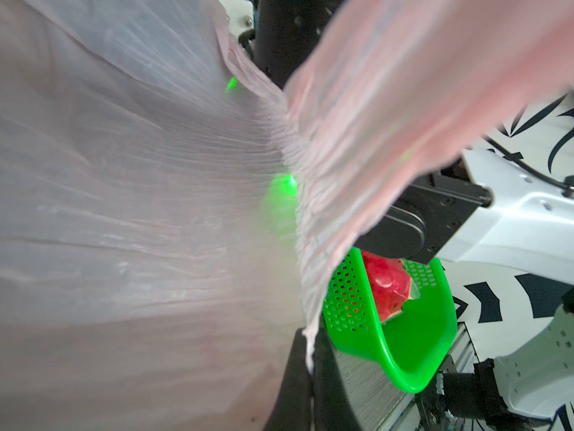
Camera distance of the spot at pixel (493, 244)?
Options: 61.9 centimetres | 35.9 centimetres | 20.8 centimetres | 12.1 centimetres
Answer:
12.1 centimetres
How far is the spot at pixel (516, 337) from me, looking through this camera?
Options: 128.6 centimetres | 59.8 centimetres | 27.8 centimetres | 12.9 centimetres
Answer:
59.8 centimetres
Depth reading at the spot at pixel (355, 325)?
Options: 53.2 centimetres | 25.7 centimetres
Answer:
25.7 centimetres
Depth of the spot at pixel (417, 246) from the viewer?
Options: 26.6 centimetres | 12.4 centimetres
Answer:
12.4 centimetres
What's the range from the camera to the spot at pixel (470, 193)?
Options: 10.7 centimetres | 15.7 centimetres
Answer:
10.7 centimetres
